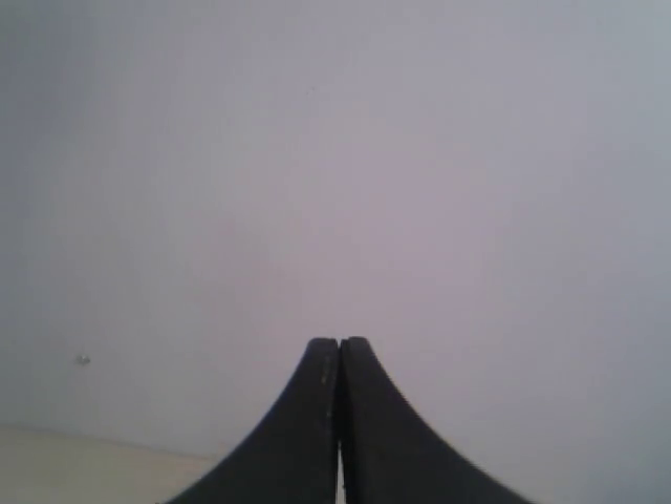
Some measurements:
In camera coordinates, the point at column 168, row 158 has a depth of 61 cm.
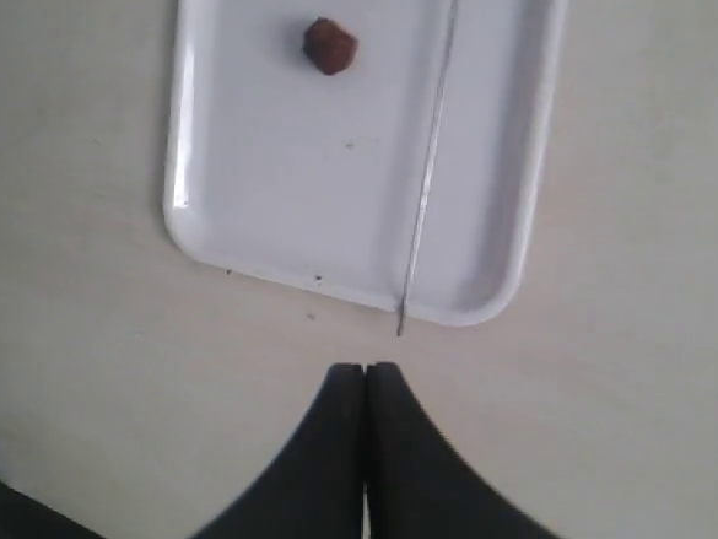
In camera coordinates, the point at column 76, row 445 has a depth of 39 cm.
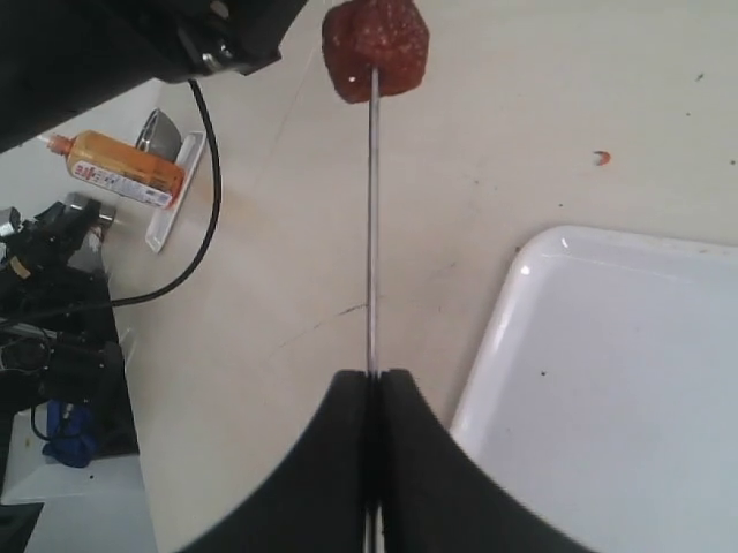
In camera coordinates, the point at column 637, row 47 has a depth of 31 cm.
